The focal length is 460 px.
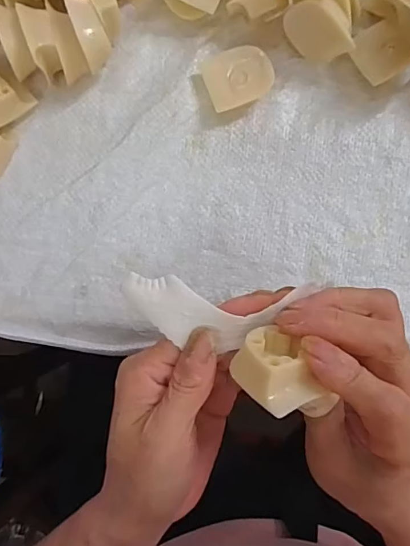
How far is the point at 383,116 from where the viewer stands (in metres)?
0.331

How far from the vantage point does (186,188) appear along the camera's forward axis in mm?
329

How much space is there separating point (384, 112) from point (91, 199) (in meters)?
0.220

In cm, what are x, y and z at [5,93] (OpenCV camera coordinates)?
(-13.1, -11.8, 31.8)

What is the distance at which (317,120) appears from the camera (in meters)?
0.332

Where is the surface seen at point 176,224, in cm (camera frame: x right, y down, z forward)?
(-1.9, -3.3, 32.5)

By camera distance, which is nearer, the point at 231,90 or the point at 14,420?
the point at 231,90

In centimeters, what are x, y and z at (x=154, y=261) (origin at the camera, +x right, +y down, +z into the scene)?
(-3.4, -0.8, 32.1)

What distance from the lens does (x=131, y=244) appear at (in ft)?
1.061

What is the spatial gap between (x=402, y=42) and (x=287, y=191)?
0.129m

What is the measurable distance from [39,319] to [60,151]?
12.0 centimetres

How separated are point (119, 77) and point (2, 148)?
0.096m

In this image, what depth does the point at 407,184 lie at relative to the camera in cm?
32.6

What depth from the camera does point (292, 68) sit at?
1.113 feet

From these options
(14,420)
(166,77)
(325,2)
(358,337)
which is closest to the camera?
(358,337)

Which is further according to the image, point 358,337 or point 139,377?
point 139,377

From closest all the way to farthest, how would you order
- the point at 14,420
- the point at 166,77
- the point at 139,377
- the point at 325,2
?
the point at 139,377, the point at 325,2, the point at 166,77, the point at 14,420

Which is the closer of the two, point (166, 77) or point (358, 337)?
point (358, 337)

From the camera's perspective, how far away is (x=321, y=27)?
30.2cm

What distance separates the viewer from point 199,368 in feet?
0.684

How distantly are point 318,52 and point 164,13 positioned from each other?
117 mm

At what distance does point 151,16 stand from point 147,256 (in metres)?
0.179

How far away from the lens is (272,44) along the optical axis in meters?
0.339
